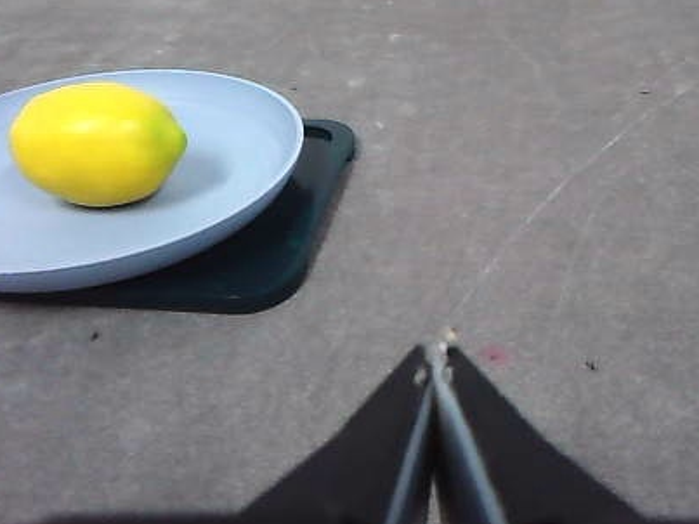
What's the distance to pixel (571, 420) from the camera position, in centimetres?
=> 27.2
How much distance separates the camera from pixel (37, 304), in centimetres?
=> 35.0
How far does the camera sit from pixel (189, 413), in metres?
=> 0.292
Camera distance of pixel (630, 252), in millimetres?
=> 343
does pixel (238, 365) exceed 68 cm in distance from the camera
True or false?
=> False
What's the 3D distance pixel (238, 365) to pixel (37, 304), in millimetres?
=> 99
